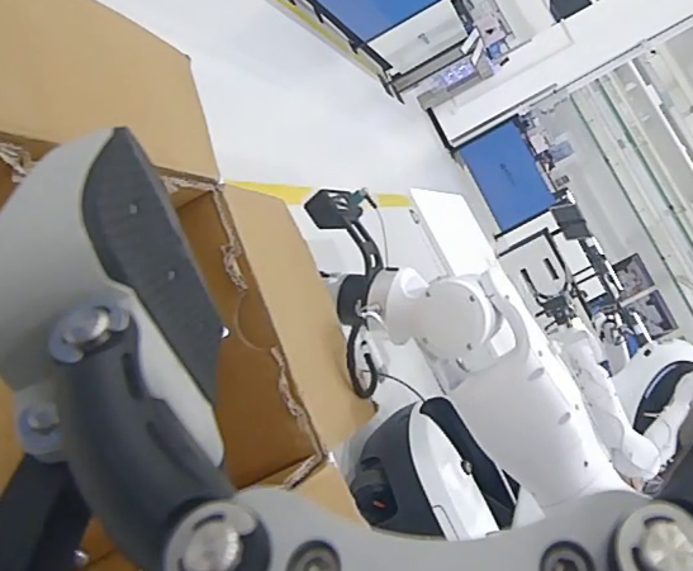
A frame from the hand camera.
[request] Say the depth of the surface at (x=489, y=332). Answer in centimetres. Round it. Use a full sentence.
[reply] The depth of the surface at (x=489, y=332) is 58 centimetres.
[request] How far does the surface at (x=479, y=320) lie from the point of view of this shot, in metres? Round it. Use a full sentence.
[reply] The range from the camera to the surface at (x=479, y=320) is 0.58 metres.
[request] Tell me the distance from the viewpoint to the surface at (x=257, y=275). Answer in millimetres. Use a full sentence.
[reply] In this image, the depth of the surface at (x=257, y=275) is roughly 513 millimetres.
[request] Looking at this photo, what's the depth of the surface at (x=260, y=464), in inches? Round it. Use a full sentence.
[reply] The depth of the surface at (x=260, y=464) is 20 inches.
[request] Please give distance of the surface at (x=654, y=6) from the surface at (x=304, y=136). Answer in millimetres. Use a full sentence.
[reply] The straight-line distance between the surface at (x=654, y=6) and the surface at (x=304, y=136) is 4031 millimetres.
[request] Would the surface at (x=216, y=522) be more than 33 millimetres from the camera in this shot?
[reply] Yes.
